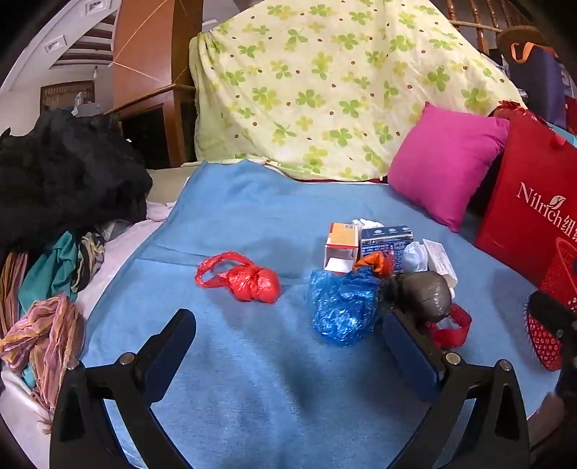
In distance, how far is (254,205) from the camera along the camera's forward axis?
0.567 m

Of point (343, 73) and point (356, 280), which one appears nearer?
point (356, 280)

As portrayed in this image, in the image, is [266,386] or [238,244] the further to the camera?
[238,244]

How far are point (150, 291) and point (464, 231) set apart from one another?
2.285ft

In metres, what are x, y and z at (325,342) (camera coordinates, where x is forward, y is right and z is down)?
(0.234, 0.043, 0.108)

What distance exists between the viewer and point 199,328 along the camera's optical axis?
25.0 centimetres

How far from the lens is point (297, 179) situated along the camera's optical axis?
0.800m

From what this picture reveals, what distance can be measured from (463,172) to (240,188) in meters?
0.603

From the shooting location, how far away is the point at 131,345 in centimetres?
21.8

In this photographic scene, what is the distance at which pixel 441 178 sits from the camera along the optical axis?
44.3 cm

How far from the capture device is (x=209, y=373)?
0.660 ft

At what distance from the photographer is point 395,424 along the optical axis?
13.9 cm

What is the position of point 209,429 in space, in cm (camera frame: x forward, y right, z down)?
(14.8, -7.5, 17.3)

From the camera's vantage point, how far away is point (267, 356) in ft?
0.719

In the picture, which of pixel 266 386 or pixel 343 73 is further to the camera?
pixel 343 73

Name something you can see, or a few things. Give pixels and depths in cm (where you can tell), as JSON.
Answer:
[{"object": "clover-print quilt", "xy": [325, 90], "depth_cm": 80.6}, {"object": "crumpled blue bag", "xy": [343, 307], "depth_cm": 20.7}, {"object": "blue blanket", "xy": [234, 217], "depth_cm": 51.3}, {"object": "knotted red bag", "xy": [249, 280], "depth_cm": 27.4}, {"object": "black garment", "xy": [69, 170]}]

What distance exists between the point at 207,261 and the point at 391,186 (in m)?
0.677

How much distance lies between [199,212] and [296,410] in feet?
1.661
